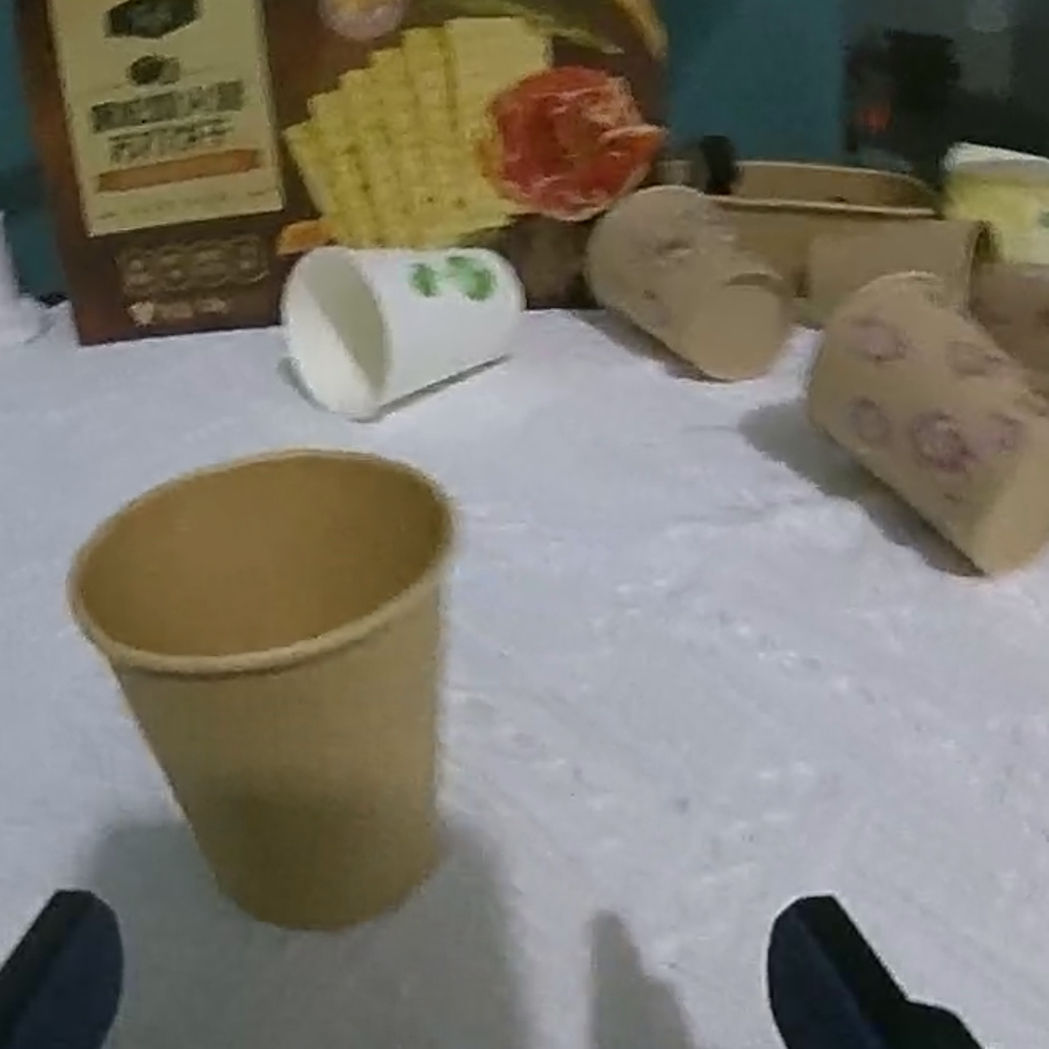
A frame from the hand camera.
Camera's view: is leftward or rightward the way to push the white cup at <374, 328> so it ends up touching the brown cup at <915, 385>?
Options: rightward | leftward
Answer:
rightward
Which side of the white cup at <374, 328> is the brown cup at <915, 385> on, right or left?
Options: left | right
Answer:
right
